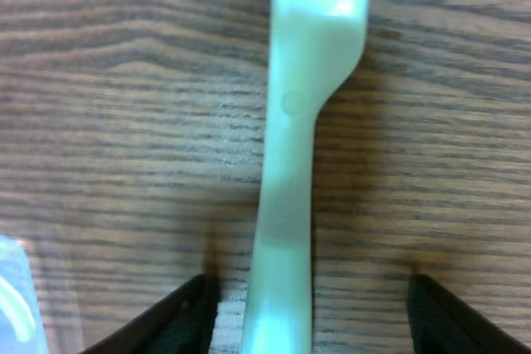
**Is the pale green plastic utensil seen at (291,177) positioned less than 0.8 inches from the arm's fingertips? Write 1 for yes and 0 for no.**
0

